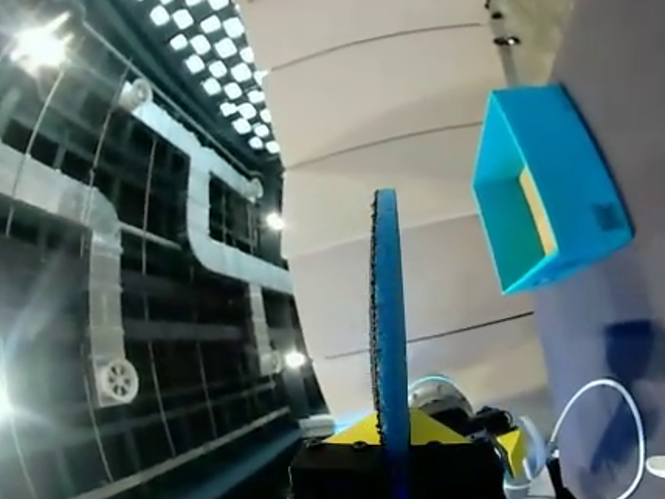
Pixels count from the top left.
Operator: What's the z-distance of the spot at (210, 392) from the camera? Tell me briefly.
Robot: About 505 centimetres from the camera.
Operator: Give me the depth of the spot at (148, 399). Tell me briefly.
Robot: Looks like 391 centimetres.
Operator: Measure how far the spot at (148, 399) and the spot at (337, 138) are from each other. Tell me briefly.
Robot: Just about 433 centimetres.
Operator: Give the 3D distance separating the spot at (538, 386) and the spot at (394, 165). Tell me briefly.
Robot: About 177 centimetres apart.
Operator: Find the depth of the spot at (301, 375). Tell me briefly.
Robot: Roughly 668 centimetres from the viewpoint.
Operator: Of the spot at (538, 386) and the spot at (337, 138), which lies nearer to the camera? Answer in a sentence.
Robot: That's the spot at (538, 386).
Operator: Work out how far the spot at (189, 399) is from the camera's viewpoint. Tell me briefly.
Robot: Around 463 centimetres.
